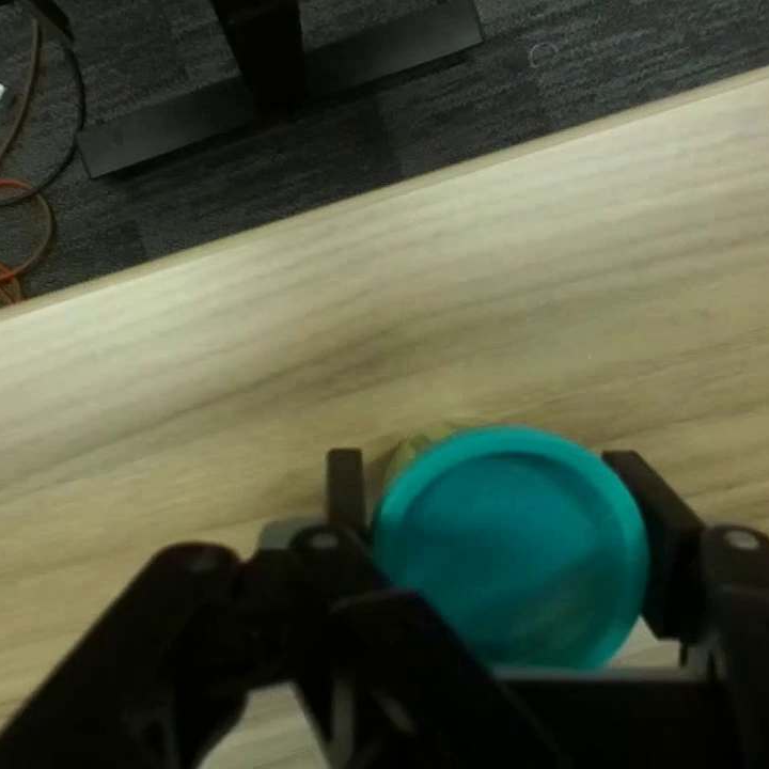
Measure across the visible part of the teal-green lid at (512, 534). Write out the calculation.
Physical span ≈ 5.0 cm
Edges: (422, 454), (626, 636)
Span in the image = √((626 − 422)² + (636 − 454)²) = 273 px
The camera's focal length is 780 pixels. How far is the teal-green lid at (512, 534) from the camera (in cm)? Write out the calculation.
Depth = focal length × physical span / span in the image = 780 × 5.0 / 273 = 14.3 cm
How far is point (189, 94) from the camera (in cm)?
117.0
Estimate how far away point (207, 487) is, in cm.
19.3
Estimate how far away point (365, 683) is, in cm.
9.3
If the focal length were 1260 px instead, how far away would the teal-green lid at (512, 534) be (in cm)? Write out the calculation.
Depth = focal length × physical span / span in the image = 1260 × 5.0 / 273 = 23.1 cm
